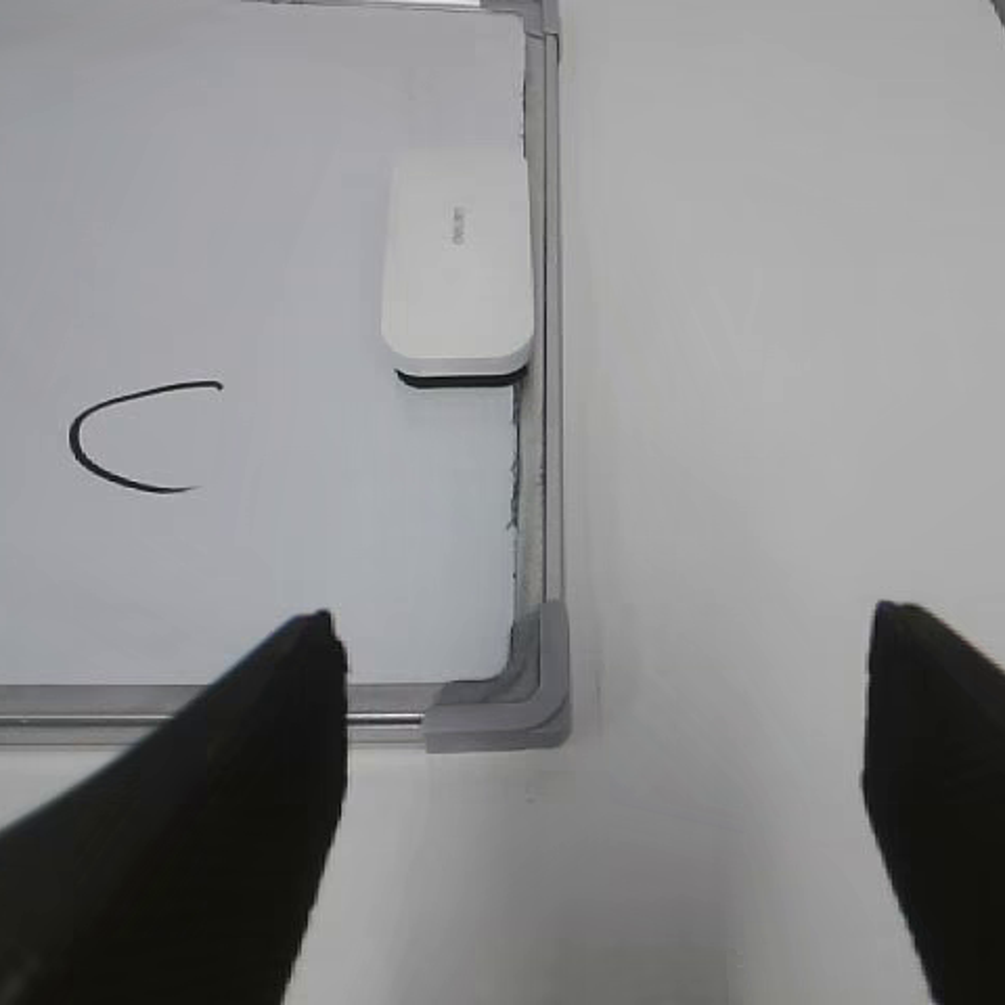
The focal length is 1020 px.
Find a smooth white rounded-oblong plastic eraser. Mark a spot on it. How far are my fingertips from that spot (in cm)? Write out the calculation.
Where the fingertips would meet: pixel (604, 679), depth ≈ 12.1 cm
Smooth white rounded-oblong plastic eraser: pixel (457, 283), depth ≈ 43.2 cm
Forward = object depth − fingertip depth = 43.2 − 12.1 = 31.1 cm
Right of the fingertips ≈ -6.5 cm
Down from the fingertips ≈ -10.1 cm
Straight-line distance = √(forward² + right² + down²) = √(31.1² + (-6.5)² + (-10.1)²) = 33.3 cm
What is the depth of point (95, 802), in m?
0.079
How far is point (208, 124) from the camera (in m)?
0.517
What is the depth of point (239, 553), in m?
0.372
